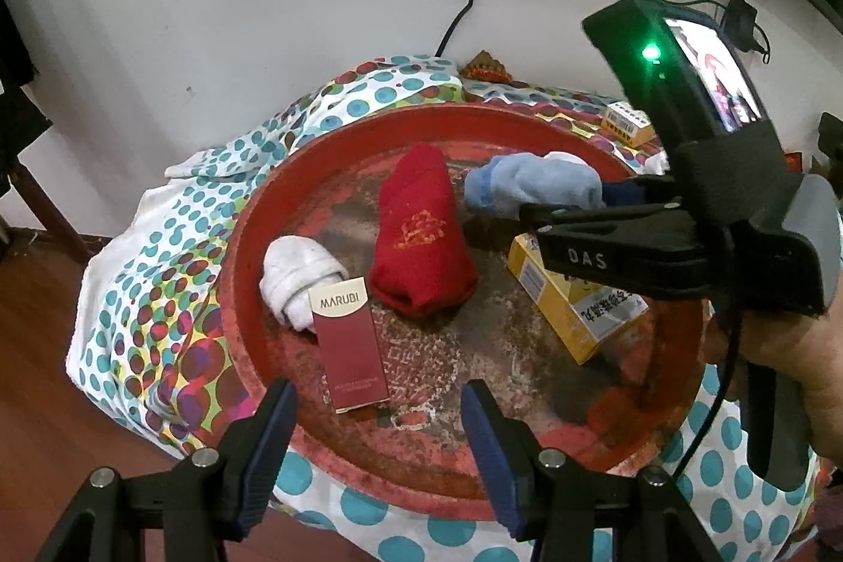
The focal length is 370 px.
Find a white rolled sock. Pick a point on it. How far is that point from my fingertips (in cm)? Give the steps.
Where the fingertips would meet: pixel (377, 382), depth ≈ 13.1 cm
White rolled sock: pixel (294, 274), depth ≈ 21.0 cm
Forward = object depth − fingertip depth = 21.0 − 13.1 = 7.9 cm
Right of the fingertips ≈ -4.8 cm
Down from the fingertips ≈ -4.1 cm
Distance = √(forward² + right² + down²) = √(7.9² + (-4.8)² + (-4.1)²) = 10.1 cm
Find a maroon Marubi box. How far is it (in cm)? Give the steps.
Location: (351, 347)
Opposite edges: (334, 284), (362, 407)
Apparent size = √((362 − 334)² + (407 − 284)²) = 126 px
Physical size ≈ 6.1 cm
Depth = focal length × physical size ÷ apparent size = 370 × 6.1 ÷ 126 = 17.9 cm
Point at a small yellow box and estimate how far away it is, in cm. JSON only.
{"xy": [628, 121], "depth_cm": 30.6}
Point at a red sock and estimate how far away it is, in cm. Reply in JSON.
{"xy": [420, 238], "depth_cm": 19.8}
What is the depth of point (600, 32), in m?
0.082
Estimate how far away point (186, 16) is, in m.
0.417
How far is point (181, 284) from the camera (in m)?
0.383
